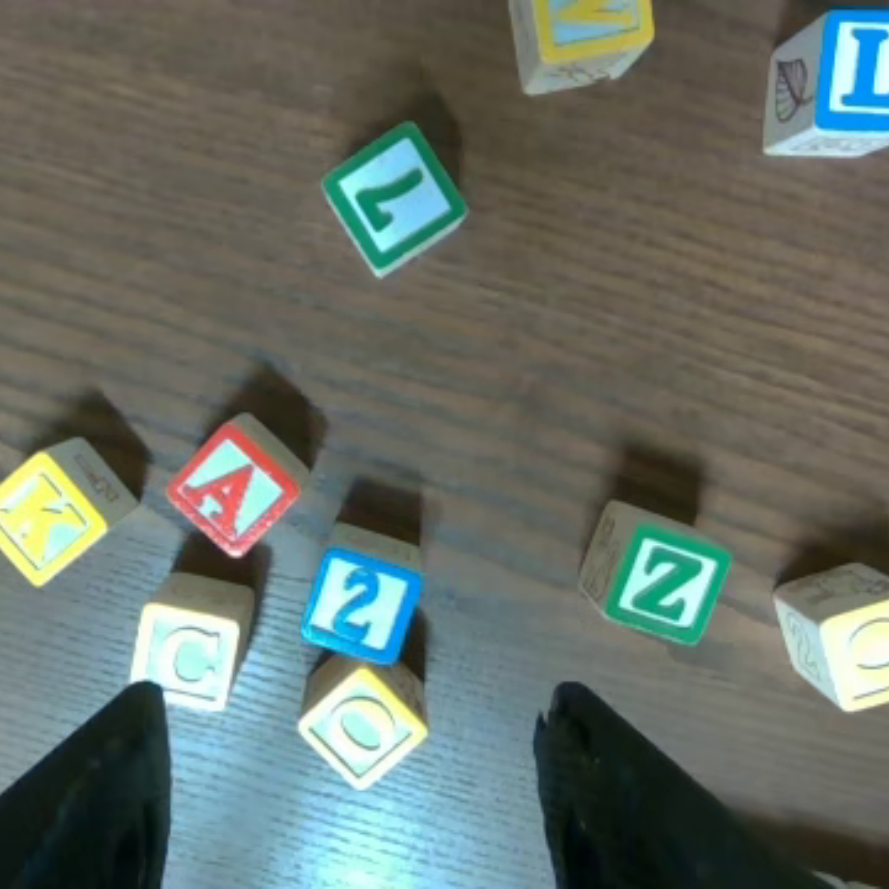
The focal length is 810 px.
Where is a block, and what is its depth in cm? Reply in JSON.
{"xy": [853, 72], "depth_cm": 20.7}
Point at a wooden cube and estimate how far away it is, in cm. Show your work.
Pixel: (196, 621)
Edges: (178, 702), (205, 579)
Span in the image = √((205 - 178)² + (702 - 579)²) = 126 px
Real span ≈ 3.8 cm
Depth = focal length × real span / span in the image = 810 × 3.8 / 126 = 24.4 cm
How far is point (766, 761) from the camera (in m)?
0.266
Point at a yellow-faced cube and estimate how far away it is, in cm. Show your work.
Pixel: (853, 616)
Edges: (839, 569), (879, 704)
Span in the image = √((879 - 839)² + (704 - 569)²) = 141 px
Real span ≈ 4.0 cm
Depth = focal length × real span / span in the image = 810 × 4.0 / 141 = 23.0 cm
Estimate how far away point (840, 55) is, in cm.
20.6
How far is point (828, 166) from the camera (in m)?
0.238
